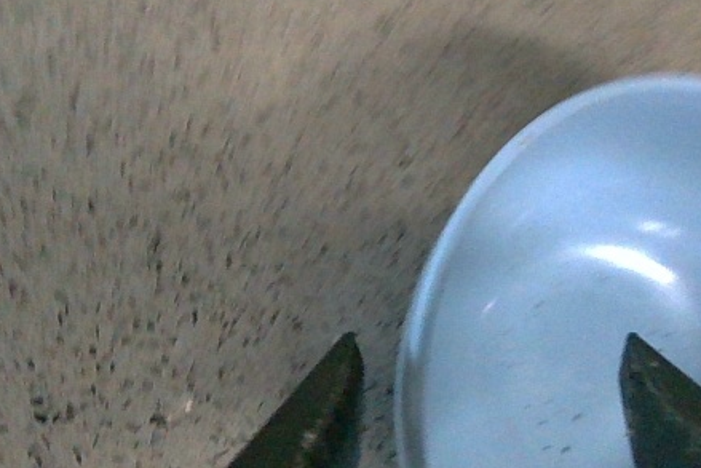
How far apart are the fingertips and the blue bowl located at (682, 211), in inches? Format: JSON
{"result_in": 3.3}
